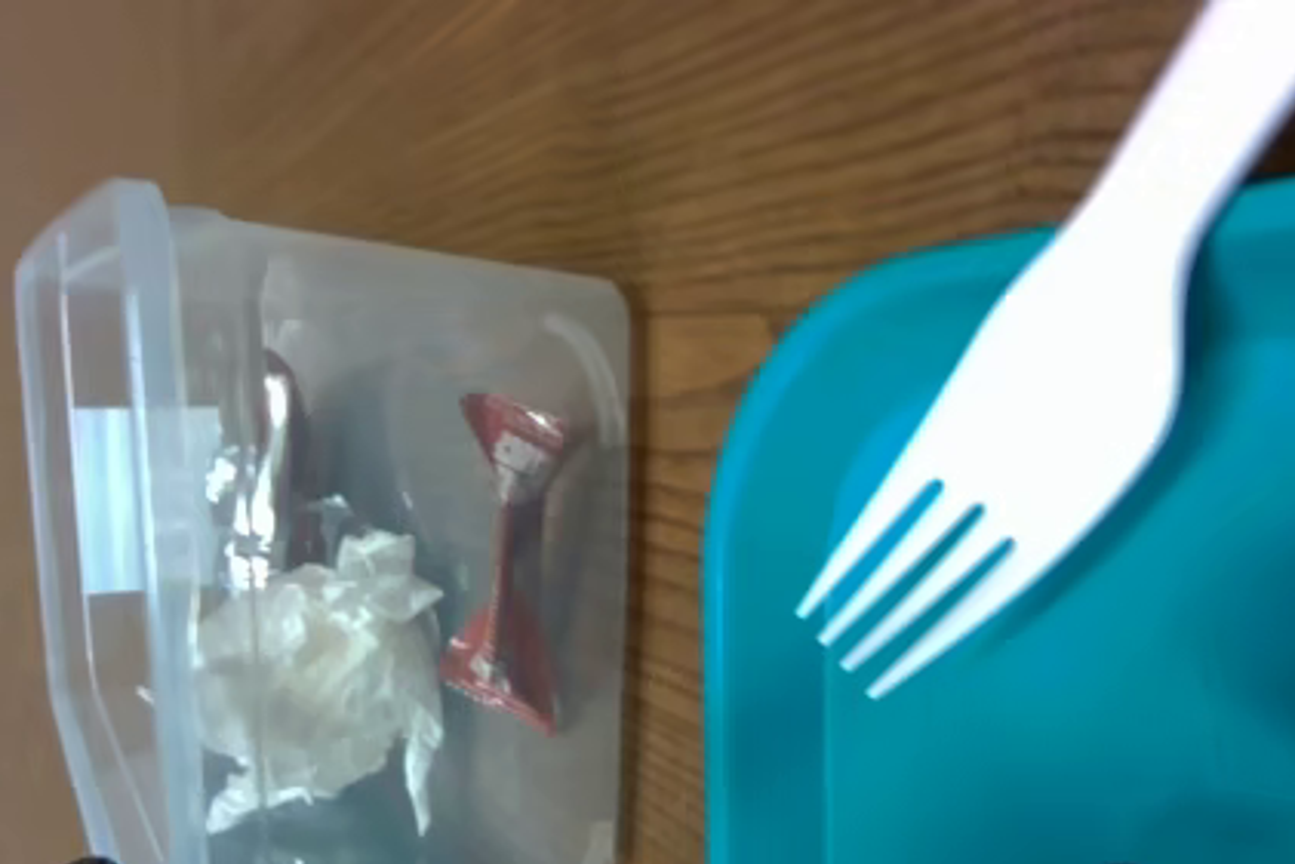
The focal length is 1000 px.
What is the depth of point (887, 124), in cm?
15.7
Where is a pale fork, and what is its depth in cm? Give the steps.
Pixel: (1038, 435)
Edge pixels: (1015, 278), (1177, 384)
Apparent span = √((1177 − 1015)² + (384 − 278)²) = 194 px
Actual span ≈ 2.1 cm
Depth = focal length × actual span / apparent span = 1000 × 2.1 / 194 = 10.8 cm
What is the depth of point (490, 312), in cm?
18.9
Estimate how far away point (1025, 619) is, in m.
0.140
